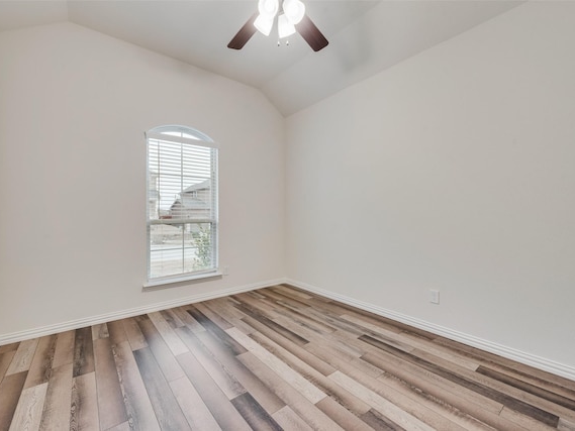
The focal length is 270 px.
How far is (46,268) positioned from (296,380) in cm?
253

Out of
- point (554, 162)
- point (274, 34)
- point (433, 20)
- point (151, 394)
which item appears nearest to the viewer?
point (151, 394)

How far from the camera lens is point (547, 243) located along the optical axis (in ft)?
6.72

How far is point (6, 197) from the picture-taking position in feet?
7.56

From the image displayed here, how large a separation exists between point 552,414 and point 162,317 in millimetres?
3212

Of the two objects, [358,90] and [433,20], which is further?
[358,90]

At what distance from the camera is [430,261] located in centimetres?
267

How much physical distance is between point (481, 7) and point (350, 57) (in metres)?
1.18

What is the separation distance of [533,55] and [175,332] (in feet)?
12.5

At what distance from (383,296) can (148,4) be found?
3746mm

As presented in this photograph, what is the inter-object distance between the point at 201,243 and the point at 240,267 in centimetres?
67

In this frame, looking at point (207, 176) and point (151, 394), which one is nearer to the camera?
point (151, 394)

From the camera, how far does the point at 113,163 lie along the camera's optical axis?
2825 mm

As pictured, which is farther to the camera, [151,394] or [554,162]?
[554,162]

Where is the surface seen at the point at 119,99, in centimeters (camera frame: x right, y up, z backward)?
(-184, 127, -286)

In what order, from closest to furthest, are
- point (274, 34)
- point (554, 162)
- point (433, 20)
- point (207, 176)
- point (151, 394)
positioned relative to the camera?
point (151, 394), point (554, 162), point (433, 20), point (274, 34), point (207, 176)

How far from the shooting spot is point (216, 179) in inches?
144

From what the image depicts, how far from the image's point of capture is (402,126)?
287 cm

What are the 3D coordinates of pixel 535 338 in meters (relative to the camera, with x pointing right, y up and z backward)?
(1.87, -0.93, -2.10)

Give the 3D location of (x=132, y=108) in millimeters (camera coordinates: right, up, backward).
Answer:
(-1740, 1202, -2942)

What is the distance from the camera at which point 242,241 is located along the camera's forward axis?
390 centimetres

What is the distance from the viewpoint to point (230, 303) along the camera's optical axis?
11.2ft

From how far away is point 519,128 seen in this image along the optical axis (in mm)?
2152
